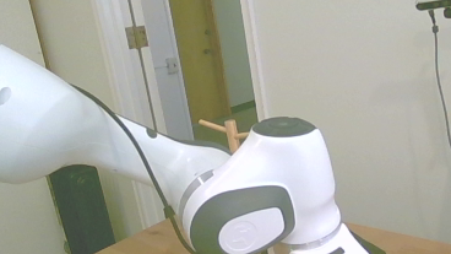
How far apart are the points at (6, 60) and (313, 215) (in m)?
0.321
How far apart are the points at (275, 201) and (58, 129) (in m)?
0.208
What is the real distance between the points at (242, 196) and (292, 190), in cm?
5.7
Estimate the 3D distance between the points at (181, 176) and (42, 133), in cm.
18.0
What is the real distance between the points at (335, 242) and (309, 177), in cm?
9.2
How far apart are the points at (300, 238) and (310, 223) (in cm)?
2.0
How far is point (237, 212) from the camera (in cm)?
46.9
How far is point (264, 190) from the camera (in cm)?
48.6
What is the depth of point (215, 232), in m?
0.471
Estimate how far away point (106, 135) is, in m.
0.506
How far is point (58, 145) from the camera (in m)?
0.405
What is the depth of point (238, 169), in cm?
49.2
